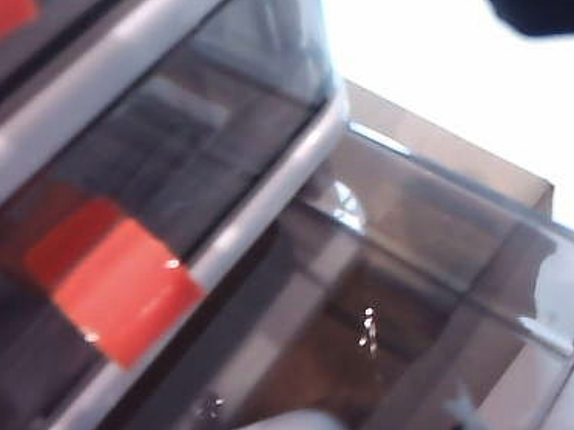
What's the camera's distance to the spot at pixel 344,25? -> around 362 millimetres
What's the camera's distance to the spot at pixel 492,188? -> around 182 millimetres
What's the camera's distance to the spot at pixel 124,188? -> around 110 millimetres
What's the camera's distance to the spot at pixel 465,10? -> around 351 millimetres
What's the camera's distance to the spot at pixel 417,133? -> around 197 millimetres
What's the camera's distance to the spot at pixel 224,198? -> around 124 millimetres
